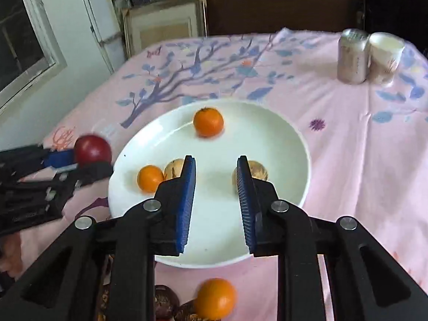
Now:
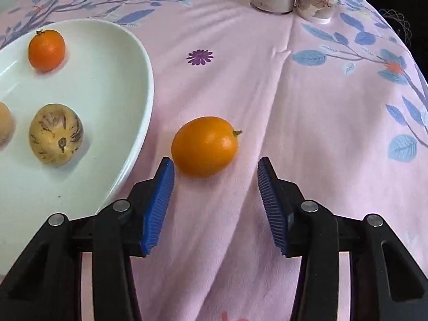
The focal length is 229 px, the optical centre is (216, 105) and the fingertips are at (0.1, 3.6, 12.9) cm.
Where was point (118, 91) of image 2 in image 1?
[278, 152]
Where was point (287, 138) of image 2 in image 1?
[374, 171]
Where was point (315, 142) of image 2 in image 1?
[389, 170]
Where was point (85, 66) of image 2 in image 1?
[243, 135]
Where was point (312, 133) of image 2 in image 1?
[387, 165]
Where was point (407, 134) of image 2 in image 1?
out of view
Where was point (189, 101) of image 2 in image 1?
[318, 154]
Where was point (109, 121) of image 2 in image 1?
[280, 173]
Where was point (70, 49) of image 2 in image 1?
[225, 122]
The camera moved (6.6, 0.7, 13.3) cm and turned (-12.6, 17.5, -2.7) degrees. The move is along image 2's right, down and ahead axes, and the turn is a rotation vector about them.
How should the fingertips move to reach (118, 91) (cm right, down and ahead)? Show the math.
In image 1: (278, 152)
Lens distortion: too large to triangulate
Depth ≈ 16.7 cm
Right of the camera ≈ -7.7 cm
Down from the camera ≈ -1.1 cm
Offset = (right, down, depth) - fingertips = (-7.7, -1.1, 16.7) - (0.1, 3.6, 12.9) = (-7.8, -4.7, 3.8) cm
Between the fingers? no
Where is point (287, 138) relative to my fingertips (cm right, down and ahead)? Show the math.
In image 1: (374, 171)
Lens distortion: too large to triangulate
Depth ≈ 15.8 cm
Right of the camera ≈ 5.1 cm
Down from the camera ≈ 2.4 cm
Offset = (right, down, depth) - fingertips = (5.1, 2.4, 15.8) - (0.1, 3.6, 12.9) = (5.0, -1.2, 2.9) cm
Between the fingers? no
